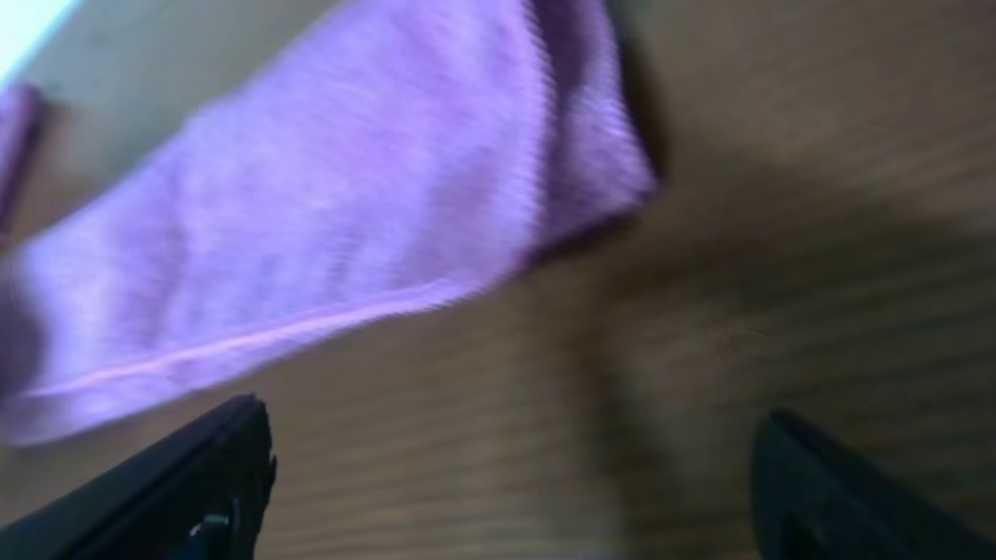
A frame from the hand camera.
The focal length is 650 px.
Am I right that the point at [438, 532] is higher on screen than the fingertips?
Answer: no
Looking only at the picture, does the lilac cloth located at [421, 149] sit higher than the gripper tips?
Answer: yes
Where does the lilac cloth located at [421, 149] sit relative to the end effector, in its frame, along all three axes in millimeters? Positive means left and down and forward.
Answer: [22, -20, 80]
